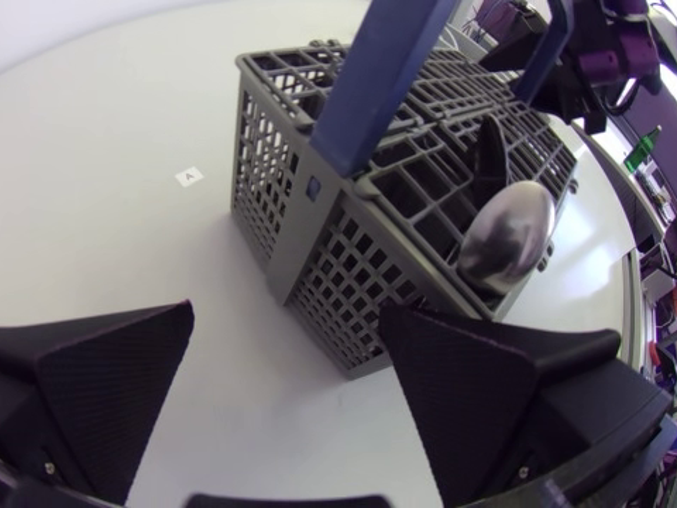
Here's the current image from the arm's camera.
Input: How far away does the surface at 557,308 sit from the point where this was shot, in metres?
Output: The camera is 0.285 metres from the surface at 557,308.
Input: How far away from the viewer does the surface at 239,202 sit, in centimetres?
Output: The surface at 239,202 sits about 19.0 centimetres away.
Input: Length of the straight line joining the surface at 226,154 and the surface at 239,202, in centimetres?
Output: Close to 7.4 centimetres.
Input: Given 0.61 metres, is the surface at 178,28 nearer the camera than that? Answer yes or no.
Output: yes
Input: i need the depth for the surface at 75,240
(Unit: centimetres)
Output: Estimated at 16.0 centimetres.
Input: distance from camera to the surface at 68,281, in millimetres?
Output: Roughly 147 millimetres.
